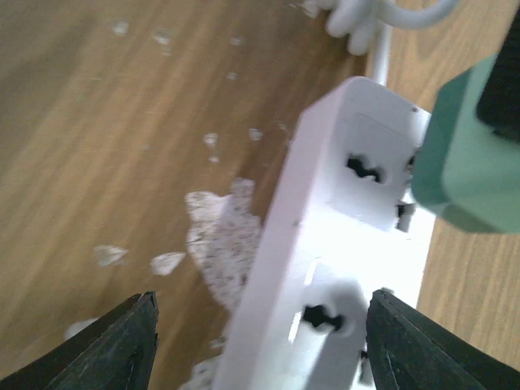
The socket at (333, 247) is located 3 cm from the end effector's fingertips.
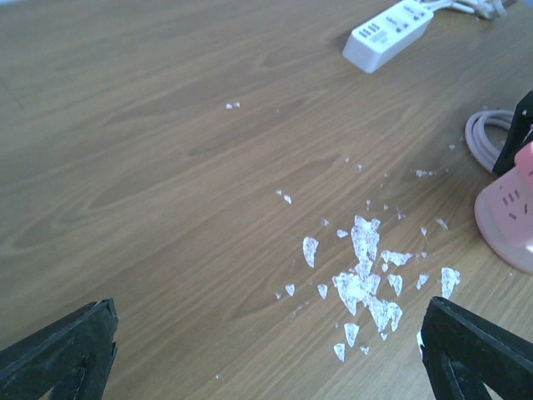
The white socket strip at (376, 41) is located 41 cm from the end effector's fingertips.
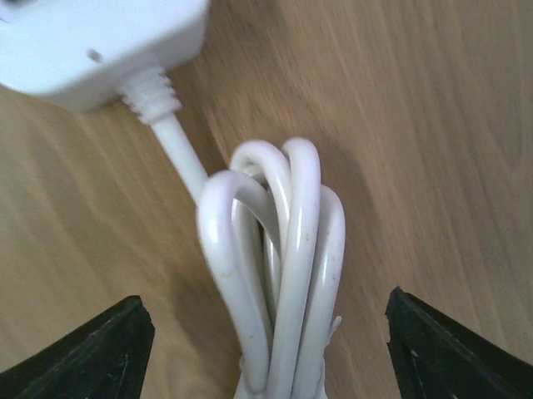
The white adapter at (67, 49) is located 8 cm from the end effector's fingertips.
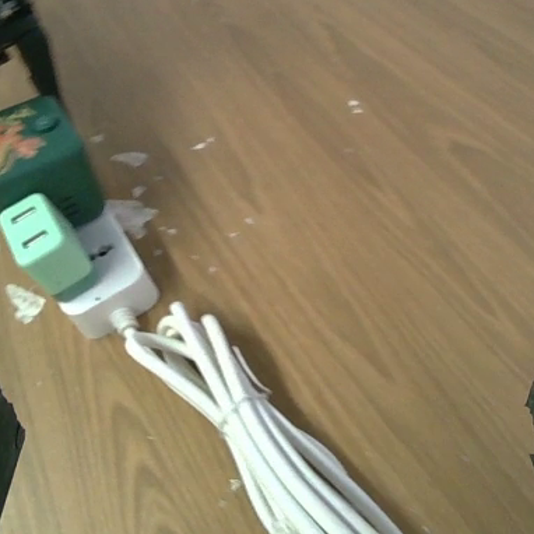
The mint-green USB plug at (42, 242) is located 20 cm from the end effector's fingertips.
